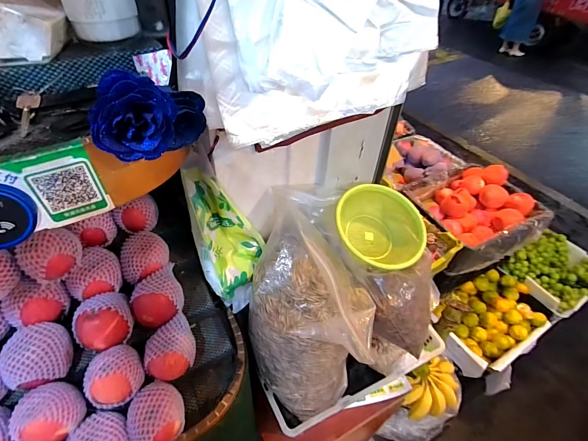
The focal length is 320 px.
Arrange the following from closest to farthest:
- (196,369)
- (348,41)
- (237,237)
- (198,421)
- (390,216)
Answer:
1. (348,41)
2. (198,421)
3. (196,369)
4. (237,237)
5. (390,216)

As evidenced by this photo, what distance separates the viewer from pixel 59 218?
0.387m

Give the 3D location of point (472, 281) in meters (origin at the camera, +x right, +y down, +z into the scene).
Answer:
(0.831, 0.282, 1.551)

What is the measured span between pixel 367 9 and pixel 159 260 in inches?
22.39

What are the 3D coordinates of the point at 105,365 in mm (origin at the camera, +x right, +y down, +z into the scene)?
(-330, 252, 552)

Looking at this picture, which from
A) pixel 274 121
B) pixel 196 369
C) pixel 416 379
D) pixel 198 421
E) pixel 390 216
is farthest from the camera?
pixel 416 379

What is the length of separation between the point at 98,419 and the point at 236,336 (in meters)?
0.281

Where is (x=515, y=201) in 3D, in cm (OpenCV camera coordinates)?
(97.7, -8.9, 146.3)

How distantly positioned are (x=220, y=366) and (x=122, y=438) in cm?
19.6

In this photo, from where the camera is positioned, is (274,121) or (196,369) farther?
(196,369)

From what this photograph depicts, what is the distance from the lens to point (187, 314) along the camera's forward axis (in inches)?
26.35

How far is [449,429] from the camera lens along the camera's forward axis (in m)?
1.337

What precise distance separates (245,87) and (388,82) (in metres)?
0.229

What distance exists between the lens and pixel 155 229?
0.738 meters

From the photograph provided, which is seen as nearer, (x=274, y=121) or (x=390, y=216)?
(x=274, y=121)

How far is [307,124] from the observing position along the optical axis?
485 mm

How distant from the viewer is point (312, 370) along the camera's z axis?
68.1 cm

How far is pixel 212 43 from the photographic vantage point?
1.239ft

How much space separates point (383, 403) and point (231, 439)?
17.18 inches

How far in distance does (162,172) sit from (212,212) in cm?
25.7

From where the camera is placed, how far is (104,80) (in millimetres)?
242

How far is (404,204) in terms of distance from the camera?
78.7cm

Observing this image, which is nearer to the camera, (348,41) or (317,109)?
(348,41)
